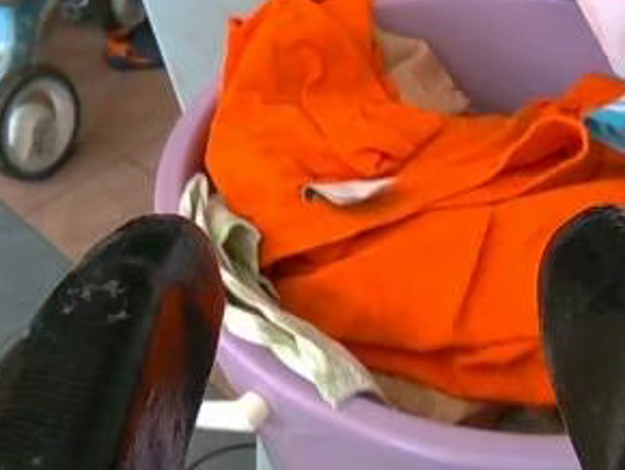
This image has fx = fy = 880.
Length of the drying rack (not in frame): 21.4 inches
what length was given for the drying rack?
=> The drying rack's length was given as 21.4 inches.
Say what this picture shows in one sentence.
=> A gripper's two black fingers are over a light purple tub of clothes and cloths, with a bright orange piece on top.
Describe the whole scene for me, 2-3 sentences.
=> A purple tub holds a crumpled orange garment, with a pale greenish cloth along its left rim and some tan fabric underneath. Two black gripper fingers come in from the lower left and lower right. At the upper left there's a brownish floor with a dark-tired wheel on it.
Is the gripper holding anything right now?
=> Nothing visible between the fingers
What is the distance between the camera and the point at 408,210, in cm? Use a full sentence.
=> From the viewpoint of this photo, the point at 408,210 is 37.5 cm away.
